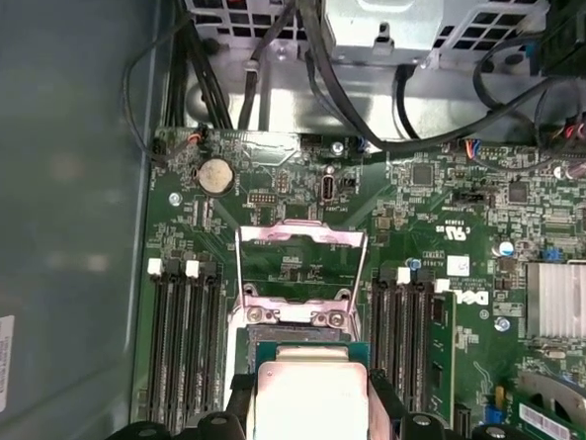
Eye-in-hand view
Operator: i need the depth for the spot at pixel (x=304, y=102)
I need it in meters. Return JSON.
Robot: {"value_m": 0.255}
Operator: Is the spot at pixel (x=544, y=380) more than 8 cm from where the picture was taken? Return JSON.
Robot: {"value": true}
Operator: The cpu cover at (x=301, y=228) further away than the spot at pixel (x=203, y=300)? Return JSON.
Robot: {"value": false}
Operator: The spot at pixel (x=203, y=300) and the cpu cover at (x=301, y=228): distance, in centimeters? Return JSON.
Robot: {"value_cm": 8.2}
